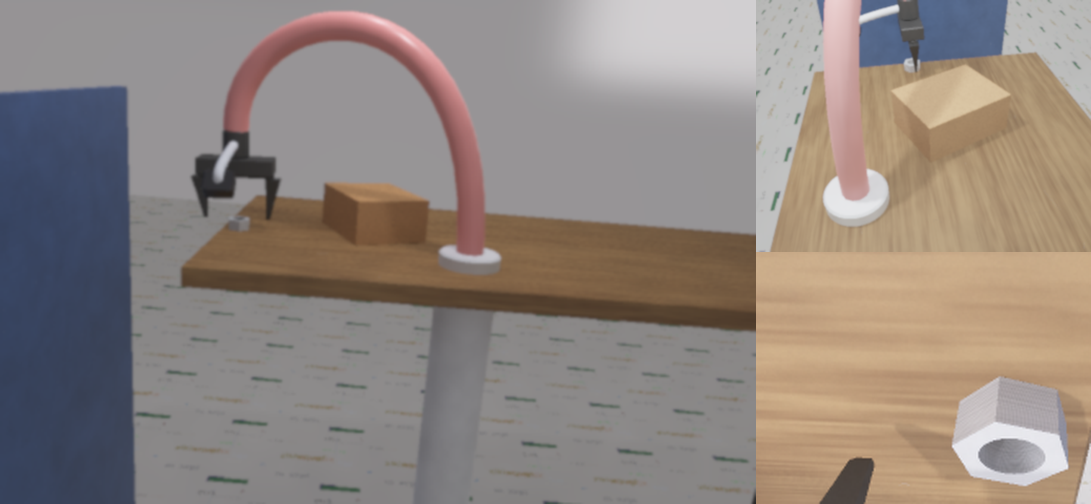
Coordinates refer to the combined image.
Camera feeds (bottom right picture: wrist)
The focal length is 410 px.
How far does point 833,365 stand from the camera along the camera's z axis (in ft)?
0.436

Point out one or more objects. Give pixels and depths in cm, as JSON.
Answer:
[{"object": "nut", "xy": [1011, 419], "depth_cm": 11.2}]

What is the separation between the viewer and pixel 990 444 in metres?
0.135

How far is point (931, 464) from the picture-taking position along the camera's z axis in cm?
16.8

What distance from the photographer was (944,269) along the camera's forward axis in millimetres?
98

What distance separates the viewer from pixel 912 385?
133mm
